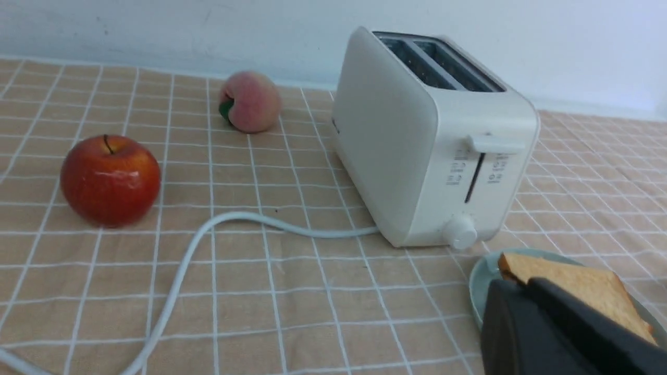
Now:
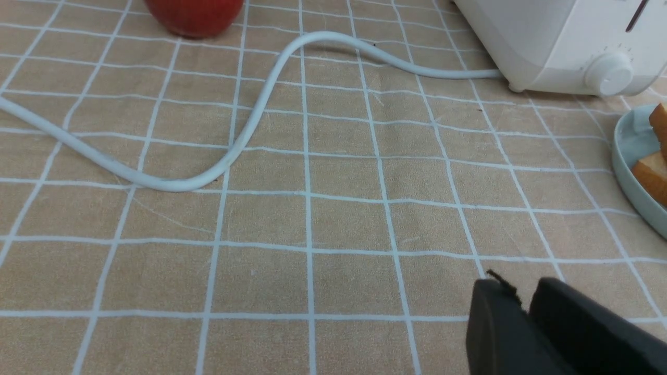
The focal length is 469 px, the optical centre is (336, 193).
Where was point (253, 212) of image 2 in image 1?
out of view
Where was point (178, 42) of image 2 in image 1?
[100, 233]
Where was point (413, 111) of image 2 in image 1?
[309, 275]
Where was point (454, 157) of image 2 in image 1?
[344, 319]
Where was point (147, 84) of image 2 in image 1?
[71, 282]
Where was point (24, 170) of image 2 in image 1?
out of view
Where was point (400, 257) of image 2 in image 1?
out of view
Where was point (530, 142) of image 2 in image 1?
[406, 294]
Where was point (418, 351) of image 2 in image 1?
out of view
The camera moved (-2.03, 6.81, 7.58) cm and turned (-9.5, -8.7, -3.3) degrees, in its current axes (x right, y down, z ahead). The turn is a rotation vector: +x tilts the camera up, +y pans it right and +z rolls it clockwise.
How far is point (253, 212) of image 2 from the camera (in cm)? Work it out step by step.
In image 1: out of view, so can't triangulate
Depth by eye ≈ 25.9 cm
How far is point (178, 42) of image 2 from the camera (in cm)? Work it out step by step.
In image 1: (100, 233)
Lens distortion: small
Without the rotation = (100, 233) rotated by (9.5, 8.7, 3.3) degrees = (184, 144)
Parallax in y = 144 − 42 = 102 px
Pixels from centre = 144 − 193 = -49 px
Depth = (focal length × move down − pixels from centre × move ahead) / parallax = (469 × 6.81 − (-49) × 7.58) / 102 = (3193.89 − (-371.42)) / 102 = 3565.31 / 102 = 35.0 cm
